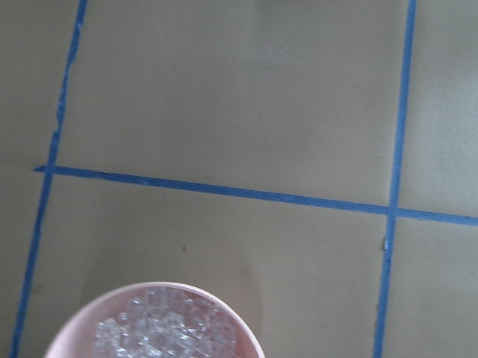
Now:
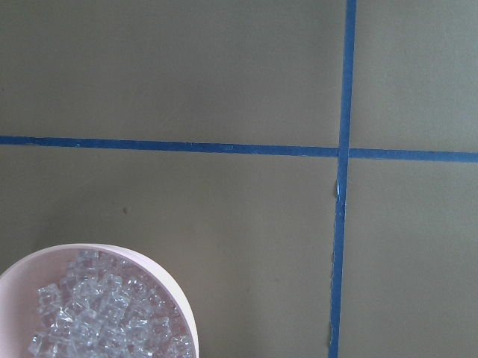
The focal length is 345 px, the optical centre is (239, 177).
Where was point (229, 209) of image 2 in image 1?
[285, 255]
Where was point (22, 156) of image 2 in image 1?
[87, 188]
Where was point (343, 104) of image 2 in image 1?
[393, 168]
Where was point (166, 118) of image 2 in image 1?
[233, 165]
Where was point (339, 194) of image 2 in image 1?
[386, 248]
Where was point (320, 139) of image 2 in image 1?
[372, 197]
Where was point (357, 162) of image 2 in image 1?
[403, 220]
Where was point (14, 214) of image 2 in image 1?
[72, 244]
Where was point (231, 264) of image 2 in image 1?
[283, 308]
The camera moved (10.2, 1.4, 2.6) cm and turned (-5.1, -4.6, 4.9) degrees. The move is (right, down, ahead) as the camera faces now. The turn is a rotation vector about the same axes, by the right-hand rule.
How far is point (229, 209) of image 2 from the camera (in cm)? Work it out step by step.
Match in image 1: (285, 255)
Lens distortion: small
With the camera's turn undone = (285, 255) rotated by (5.1, 4.6, -4.9) degrees = (318, 219)
Shift in x = 318 - 229 = 89 px
Pixels from centre = 318 - 239 = 79 px
Depth = (focal length * move right - pixels from centre * move ahead) / shift = (345 * 10.2 - 79 * 2.6) / 89 = (3519 - 205.4) / 89 = 3313.6 / 89 = 37.2 cm
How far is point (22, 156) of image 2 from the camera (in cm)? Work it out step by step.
Match in image 1: (87, 188)
Lens distortion: small
With the camera's turn undone = (87, 188) rotated by (5.1, 4.6, -4.9) degrees = (119, 169)
Shift in x = 119 - 22 = 97 px
Pixels from centre = 119 - 239 = -120 px
Depth = (focal length * move right - pixels from centre * move ahead) / shift = (345 * 10.2 - (-120) * 2.6) / 97 = (3519 - (-312)) / 97 = 3831 / 97 = 39.5 cm
